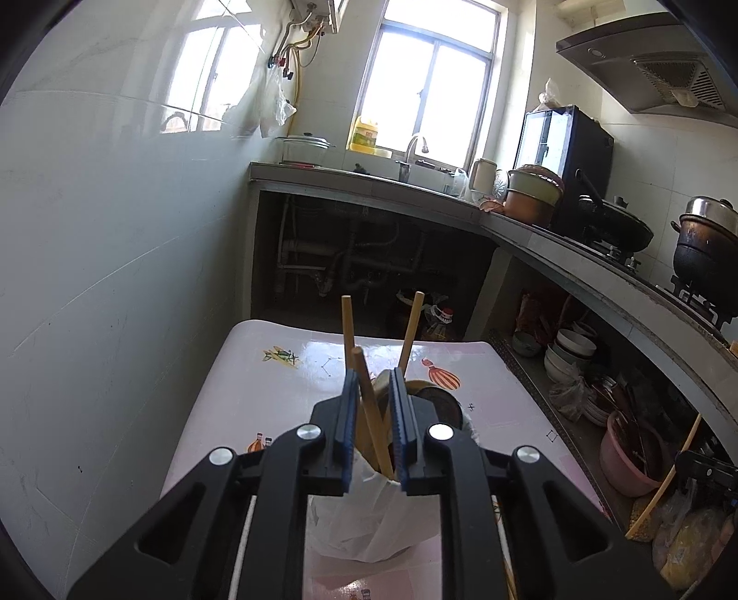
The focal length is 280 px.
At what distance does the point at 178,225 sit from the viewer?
537mm

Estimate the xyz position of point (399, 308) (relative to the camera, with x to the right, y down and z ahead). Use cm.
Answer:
(14.3, -1.4, 134.6)

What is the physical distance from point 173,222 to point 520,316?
114.6 centimetres

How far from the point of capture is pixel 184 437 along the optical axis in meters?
0.278

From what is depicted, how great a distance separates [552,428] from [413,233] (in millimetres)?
1123

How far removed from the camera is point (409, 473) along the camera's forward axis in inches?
2.57

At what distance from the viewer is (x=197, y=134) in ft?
1.597

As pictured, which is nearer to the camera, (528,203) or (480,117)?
(528,203)

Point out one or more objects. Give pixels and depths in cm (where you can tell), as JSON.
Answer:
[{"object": "holder cup", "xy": [369, 507], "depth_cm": 13.6}, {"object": "tiled wall", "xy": [115, 276]}, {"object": "pink basin", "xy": [632, 456]}, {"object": "counter", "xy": [576, 273], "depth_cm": 54.0}, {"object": "wooden chopstick", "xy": [369, 406]}]

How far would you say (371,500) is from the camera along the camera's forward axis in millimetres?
136

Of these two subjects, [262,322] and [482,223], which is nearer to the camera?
[262,322]

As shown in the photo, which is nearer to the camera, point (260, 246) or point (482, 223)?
point (482, 223)

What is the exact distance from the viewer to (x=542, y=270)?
0.723 metres

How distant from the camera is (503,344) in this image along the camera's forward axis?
0.938 meters

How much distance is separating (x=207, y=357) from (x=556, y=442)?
3.312ft

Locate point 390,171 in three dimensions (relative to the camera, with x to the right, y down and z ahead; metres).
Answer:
(0.116, -0.774, 1.441)

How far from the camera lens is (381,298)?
5.193 feet

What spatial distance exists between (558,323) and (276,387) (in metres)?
1.095
